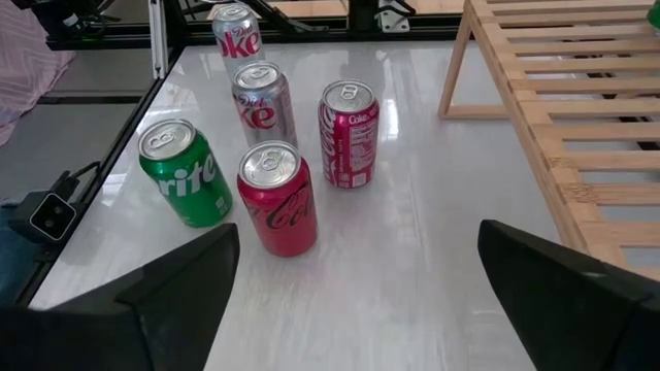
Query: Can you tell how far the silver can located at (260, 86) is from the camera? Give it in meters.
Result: About 0.364 meters.
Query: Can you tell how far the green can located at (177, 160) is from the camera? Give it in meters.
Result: About 0.308 meters.
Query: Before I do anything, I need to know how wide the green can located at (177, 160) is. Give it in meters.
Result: Somewhere near 0.063 meters.
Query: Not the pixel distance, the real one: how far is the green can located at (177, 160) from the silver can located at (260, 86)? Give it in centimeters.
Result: Estimated: 12.1 centimeters.
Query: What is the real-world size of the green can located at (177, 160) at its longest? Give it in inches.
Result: Estimated 5.0 inches.
